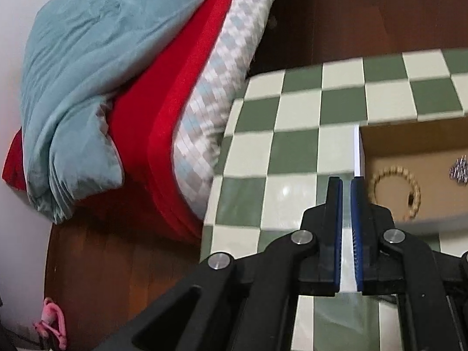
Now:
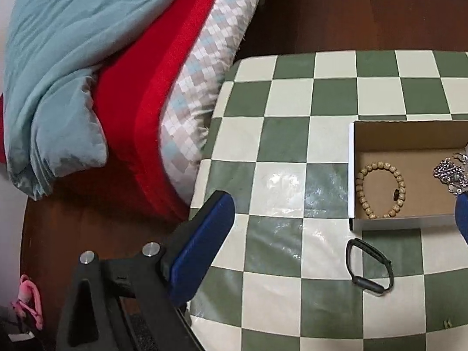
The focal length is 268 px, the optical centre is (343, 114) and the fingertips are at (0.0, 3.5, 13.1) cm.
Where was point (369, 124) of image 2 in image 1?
[376, 128]
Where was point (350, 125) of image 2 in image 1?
[356, 129]
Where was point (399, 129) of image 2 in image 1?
[409, 130]
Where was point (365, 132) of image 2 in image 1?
[374, 137]
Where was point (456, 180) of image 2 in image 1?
out of view
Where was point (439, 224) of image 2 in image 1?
[458, 227]
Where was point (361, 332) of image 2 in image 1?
[377, 345]
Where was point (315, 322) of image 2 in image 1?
[328, 337]
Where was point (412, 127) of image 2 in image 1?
[422, 127]
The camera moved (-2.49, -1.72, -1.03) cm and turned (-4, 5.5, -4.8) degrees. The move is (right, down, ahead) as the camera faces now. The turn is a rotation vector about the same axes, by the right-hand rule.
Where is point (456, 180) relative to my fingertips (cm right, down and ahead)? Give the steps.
Same point in image 1: out of view, so can't triangulate
Depth ~ 34.0 cm
Right of the camera ~ 15.5 cm
Down from the camera ~ 9.2 cm
Offset = (right, down, depth) - fingertips = (15.5, 9.2, 34.0) - (0.0, 3.5, 13.1) = (15.5, 5.7, 20.9) cm
Between the fingers? no
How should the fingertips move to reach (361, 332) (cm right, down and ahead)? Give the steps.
Same point in image 1: (377, 345)
Lens distortion: large, but it mostly cancels out here
Corrected for the turn = (377, 345) rotated by (4, -5.5, 4.8) degrees = (332, 314)
Shift in x = 332 - 361 = -29 px
Pixels from centre = 332 - 343 = -11 px
Depth = (focal length * move right - pixels from centre * move ahead) / shift = (268 * (-2.49) - (-11) * (-1.03)) / (-29) = (-667.32 - 11.33) / (-29) = -678.65 / (-29) = 23.4 cm
Right of the camera ~ 2.0 cm
Down from the camera ~ 25.3 cm
Offset = (right, down, depth) - fingertips = (2.0, 25.3, 23.4) - (0.0, 3.5, 13.1) = (2.0, 21.8, 10.3) cm
Between the fingers? no
